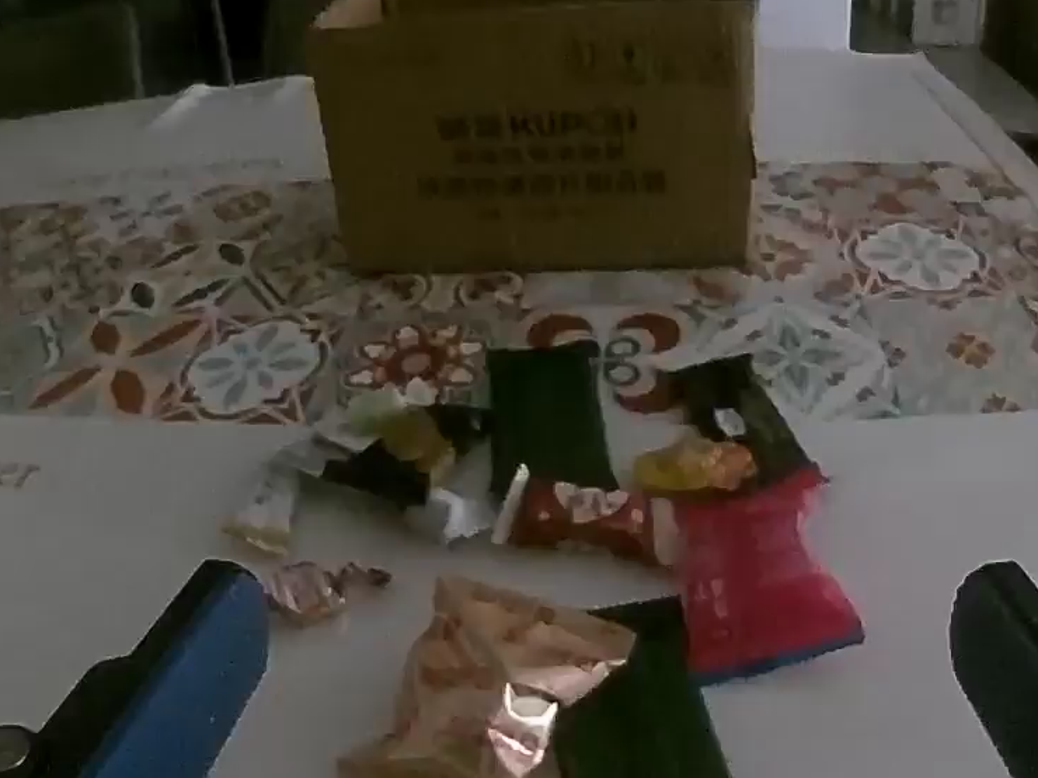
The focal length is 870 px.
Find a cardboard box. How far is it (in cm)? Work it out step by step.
Position in the image: (515, 110)
Edges: (321, 113), (751, 113)
Span in the image = 751 - 321 = 430 px
Real span ≈ 22.1 cm
Depth = focal length · real span / span in the image = 870 · 22.1 / 430 = 44.7 cm
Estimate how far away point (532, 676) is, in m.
0.221
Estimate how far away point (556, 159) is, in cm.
43.9
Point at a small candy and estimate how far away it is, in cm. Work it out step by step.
Position in the image: (695, 464)
Edges: (634, 463), (755, 463)
Span in the image = 755 - 634 = 121 px
Real span ≈ 4.6 cm
Depth = focal length · real span / span in the image = 870 · 4.6 / 121 = 33.1 cm
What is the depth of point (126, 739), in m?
0.068
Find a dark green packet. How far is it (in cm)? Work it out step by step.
Position in the image: (546, 421)
Edges: (491, 426), (601, 413)
Span in the image = √((601 - 491)² + (426 - 413)²) = 111 px
Real span ≈ 4.6 cm
Depth = focal length · real span / span in the image = 870 · 4.6 / 111 = 36.1 cm
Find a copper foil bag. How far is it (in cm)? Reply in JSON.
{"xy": [493, 673], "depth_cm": 22.1}
